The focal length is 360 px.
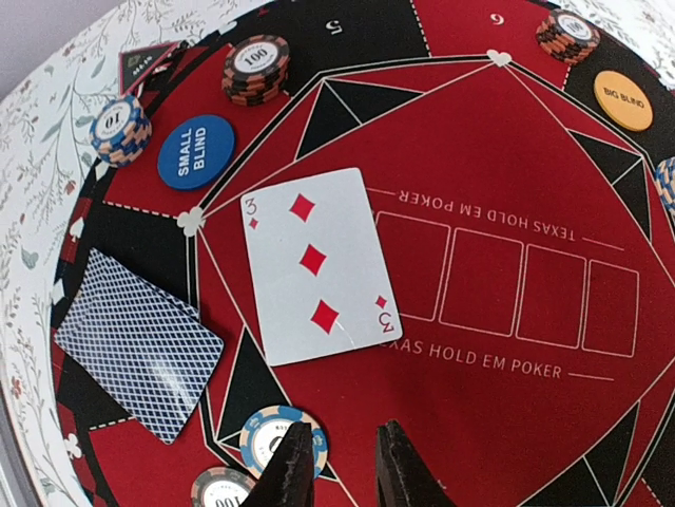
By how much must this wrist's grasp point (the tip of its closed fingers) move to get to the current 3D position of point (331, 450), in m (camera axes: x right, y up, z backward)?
(-0.005, -0.034, -0.047)

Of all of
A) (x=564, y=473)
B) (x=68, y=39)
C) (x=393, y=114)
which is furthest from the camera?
(x=68, y=39)

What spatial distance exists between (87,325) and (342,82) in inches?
7.85

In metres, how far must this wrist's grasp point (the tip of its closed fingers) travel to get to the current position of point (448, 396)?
0.068

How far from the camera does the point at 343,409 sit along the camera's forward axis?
145 millimetres

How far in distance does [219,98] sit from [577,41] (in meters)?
0.233

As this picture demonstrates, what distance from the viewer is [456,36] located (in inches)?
7.73

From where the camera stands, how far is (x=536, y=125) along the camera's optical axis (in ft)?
0.569

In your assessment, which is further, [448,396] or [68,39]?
[68,39]

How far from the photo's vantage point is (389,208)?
168 millimetres

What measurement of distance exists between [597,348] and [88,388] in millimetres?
267

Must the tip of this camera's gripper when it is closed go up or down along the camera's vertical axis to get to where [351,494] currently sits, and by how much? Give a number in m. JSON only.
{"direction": "down", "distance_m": 0.054}

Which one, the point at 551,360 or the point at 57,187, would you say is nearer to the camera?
the point at 551,360

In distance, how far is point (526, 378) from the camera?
14.0 cm

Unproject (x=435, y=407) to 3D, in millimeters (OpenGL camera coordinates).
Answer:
(41, -67, -141)

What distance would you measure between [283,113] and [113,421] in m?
0.193

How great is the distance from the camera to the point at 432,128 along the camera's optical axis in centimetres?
17.8

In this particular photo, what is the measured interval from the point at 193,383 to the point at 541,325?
163 millimetres

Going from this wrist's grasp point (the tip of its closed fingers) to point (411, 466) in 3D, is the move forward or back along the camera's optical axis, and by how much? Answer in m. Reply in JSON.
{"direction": "back", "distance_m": 0.026}

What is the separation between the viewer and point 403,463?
0.069 metres

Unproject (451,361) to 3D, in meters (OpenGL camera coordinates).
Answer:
(0.049, -0.048, -0.146)

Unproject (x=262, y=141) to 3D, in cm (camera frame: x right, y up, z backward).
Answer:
(-4.2, 6.0, -18.5)

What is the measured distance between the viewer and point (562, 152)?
167mm

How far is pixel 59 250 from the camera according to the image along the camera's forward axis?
7.29 inches

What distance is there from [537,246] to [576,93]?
11.3 cm

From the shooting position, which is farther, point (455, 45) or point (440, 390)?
point (455, 45)

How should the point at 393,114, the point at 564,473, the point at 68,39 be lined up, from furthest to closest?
the point at 68,39
the point at 393,114
the point at 564,473
